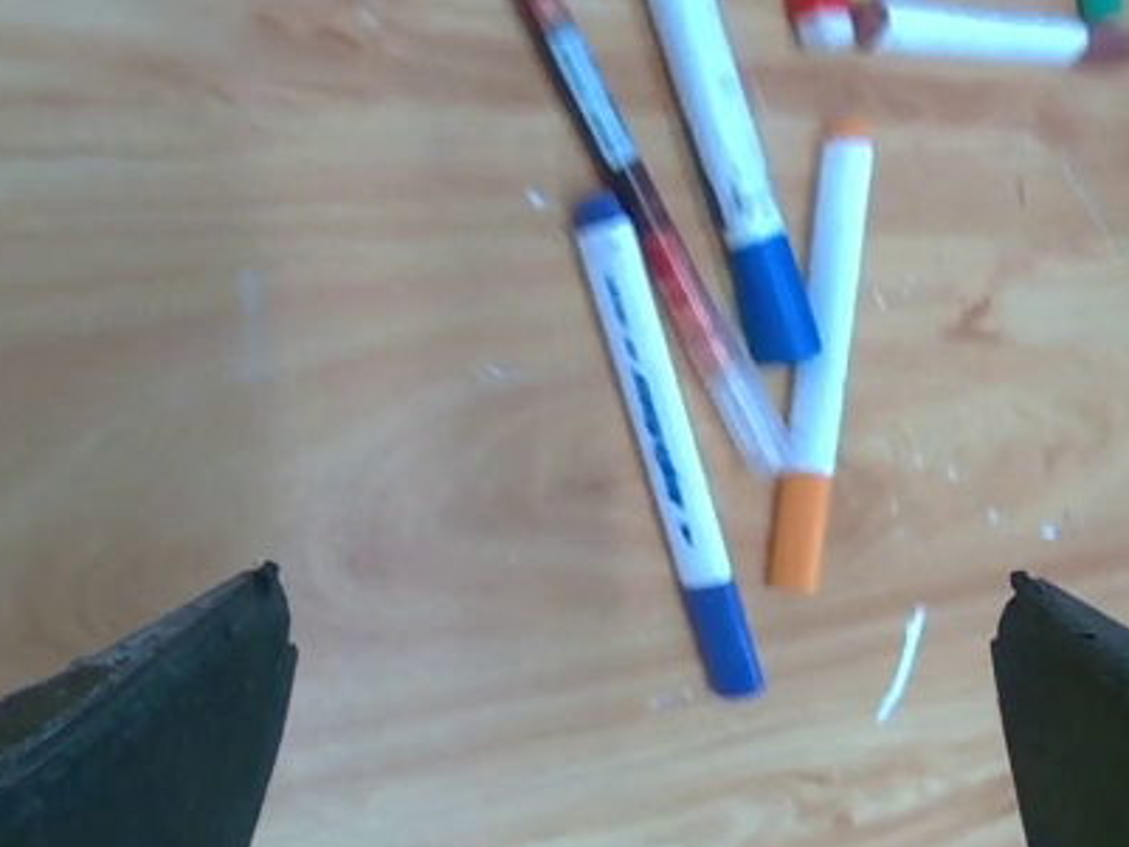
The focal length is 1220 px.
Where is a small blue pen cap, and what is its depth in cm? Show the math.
Position in the image: (770, 294)
Endpoints: (754, 244), (790, 363)
Size in pixels = √((790 − 754)² + (363 − 244)²) = 124 px
True size ≈ 3.0 cm
Distance from the camera = focal length × true size ÷ size in pixels = 1220 × 3.0 ÷ 124 = 29.5 cm
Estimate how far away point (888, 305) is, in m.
0.332
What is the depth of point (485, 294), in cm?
26.4
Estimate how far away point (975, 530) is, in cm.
35.2
